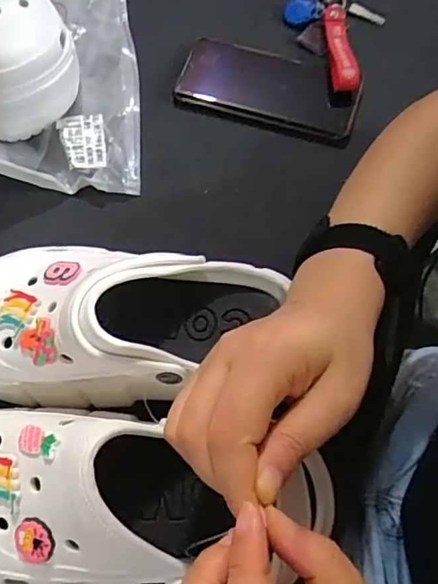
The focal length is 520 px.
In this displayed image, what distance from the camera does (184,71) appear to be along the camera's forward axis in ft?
1.601

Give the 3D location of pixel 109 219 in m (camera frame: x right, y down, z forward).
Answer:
(-0.094, -0.062, 0.437)

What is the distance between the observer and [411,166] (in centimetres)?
35.1

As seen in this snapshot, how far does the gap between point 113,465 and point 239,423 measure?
123 millimetres

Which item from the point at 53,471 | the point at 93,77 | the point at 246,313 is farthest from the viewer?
the point at 93,77

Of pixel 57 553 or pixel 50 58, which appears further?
pixel 50 58

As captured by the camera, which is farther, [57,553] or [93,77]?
[93,77]

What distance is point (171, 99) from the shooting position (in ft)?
1.557

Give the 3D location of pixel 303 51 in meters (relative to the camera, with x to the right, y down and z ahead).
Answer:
(0.079, -0.229, 0.499)

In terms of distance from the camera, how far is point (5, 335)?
1.013ft

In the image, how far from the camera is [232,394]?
0.213m

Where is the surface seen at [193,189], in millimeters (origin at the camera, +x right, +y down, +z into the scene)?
(-22, -89, 448)

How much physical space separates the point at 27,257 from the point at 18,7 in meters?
0.213

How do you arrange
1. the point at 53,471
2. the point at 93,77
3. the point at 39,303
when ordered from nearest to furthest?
the point at 53,471
the point at 39,303
the point at 93,77

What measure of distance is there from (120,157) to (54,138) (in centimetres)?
6.5

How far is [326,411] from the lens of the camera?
226 mm

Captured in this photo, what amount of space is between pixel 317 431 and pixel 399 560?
313mm

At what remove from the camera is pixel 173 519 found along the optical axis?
0.972 feet

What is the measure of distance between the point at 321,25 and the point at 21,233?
0.342 metres

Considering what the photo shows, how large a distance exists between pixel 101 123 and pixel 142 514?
1.029 feet

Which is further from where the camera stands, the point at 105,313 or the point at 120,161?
the point at 120,161

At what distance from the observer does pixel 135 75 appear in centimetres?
46.3

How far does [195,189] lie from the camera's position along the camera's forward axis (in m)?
0.447
